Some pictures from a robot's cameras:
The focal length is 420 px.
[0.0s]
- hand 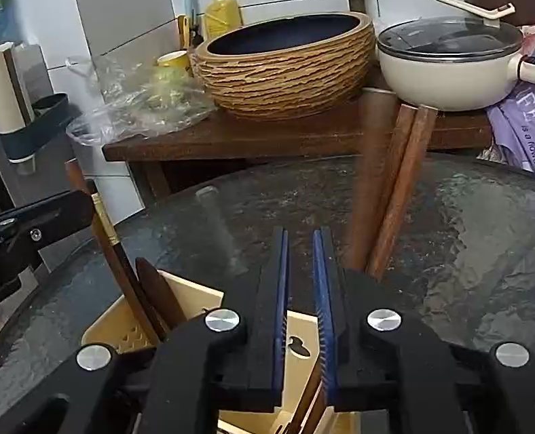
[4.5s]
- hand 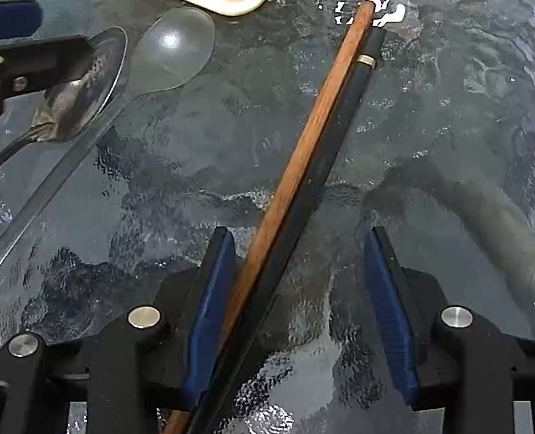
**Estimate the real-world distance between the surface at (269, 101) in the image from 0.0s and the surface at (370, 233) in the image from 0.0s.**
24.3 inches.

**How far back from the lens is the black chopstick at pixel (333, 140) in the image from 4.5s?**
5.7 inches.

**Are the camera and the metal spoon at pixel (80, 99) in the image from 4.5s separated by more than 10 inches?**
No.

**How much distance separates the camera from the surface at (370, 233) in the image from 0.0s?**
6.7 inches.

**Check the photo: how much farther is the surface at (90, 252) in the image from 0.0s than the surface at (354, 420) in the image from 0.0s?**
13.3 inches.

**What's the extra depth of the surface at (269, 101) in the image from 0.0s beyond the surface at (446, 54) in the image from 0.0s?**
6.1 inches.

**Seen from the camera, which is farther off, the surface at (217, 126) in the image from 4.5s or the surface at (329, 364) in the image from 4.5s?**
The surface at (217, 126) in the image from 4.5s.

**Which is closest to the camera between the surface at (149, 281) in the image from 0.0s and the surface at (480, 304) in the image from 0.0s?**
The surface at (149, 281) in the image from 0.0s.

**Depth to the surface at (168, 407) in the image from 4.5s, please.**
2.9 inches.

